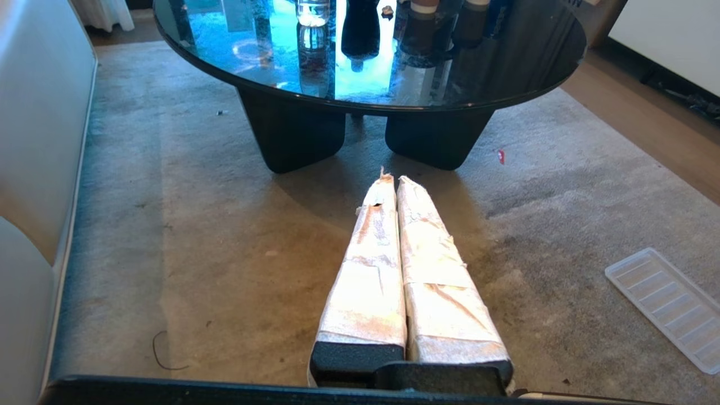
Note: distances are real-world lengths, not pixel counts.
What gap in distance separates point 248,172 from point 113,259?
392 mm

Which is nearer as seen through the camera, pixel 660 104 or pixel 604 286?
pixel 604 286

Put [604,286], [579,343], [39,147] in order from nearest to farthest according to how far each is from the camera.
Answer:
[39,147]
[579,343]
[604,286]

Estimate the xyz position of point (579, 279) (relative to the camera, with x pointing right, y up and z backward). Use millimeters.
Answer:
(531, -174, -871)

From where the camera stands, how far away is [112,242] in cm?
85.2

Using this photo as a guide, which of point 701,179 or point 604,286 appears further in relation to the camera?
point 701,179

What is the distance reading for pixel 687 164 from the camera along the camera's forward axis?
1.219m

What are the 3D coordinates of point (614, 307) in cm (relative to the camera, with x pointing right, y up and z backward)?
(58.8, -23.0, -83.0)

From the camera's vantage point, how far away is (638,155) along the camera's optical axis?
122.7cm

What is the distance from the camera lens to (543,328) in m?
0.785

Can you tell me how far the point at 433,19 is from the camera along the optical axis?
0.787m

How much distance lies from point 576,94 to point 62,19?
1.723 meters

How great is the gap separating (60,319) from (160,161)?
48.3cm

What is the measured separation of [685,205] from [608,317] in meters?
0.550

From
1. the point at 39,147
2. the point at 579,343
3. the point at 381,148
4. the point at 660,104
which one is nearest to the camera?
the point at 39,147

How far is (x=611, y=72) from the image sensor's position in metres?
1.631

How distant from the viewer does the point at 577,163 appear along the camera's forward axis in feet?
3.832

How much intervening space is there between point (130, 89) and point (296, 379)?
118.0 centimetres

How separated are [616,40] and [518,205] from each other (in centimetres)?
117.8

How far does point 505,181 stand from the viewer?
1085mm

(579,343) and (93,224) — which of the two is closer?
(579,343)

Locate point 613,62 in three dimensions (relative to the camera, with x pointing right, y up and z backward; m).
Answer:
(1.199, 0.690, -1.699)

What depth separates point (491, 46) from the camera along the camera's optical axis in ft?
2.371
